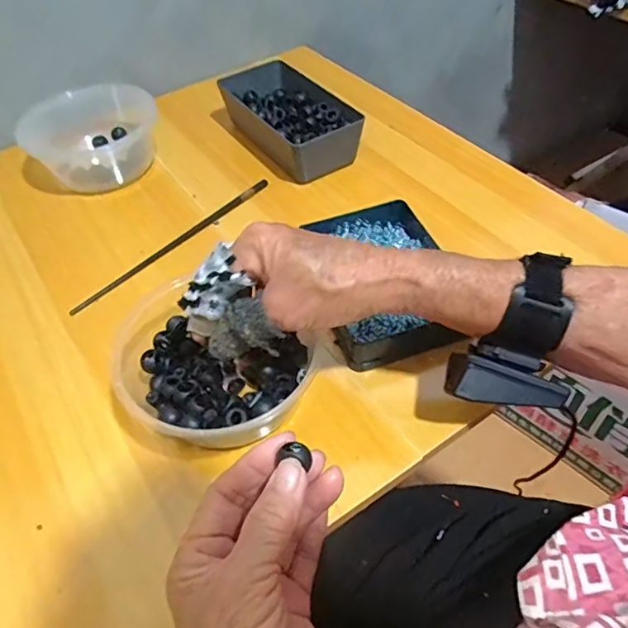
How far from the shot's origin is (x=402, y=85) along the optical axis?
0.995m

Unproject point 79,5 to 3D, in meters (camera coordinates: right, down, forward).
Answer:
(-0.294, -0.388, 0.668)

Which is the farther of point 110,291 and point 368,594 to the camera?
point 110,291

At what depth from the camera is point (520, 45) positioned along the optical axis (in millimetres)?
1364

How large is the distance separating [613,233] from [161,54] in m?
0.597

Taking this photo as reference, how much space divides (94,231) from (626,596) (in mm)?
517

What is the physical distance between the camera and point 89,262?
0.506m

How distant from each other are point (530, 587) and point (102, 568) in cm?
24.8

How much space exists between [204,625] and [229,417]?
146 millimetres

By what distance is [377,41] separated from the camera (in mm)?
908

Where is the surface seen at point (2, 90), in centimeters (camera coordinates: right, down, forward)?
(-40.6, -29.2, 69.4)

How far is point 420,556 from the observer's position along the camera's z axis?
1.253 ft

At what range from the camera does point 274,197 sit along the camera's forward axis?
21.89 inches

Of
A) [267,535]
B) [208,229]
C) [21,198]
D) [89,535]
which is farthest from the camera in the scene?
[21,198]

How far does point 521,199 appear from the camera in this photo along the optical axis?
52.7 cm

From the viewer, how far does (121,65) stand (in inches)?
28.41

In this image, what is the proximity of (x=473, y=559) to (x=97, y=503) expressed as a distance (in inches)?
10.12

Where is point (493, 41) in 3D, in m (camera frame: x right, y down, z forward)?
(0.353, -0.535, 1.045)

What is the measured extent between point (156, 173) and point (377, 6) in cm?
50.6

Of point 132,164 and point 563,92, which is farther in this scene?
point 563,92

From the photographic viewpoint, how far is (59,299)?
1.565 feet

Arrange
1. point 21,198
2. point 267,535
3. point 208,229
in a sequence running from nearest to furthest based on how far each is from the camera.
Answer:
point 267,535 → point 208,229 → point 21,198

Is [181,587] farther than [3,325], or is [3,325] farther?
[3,325]
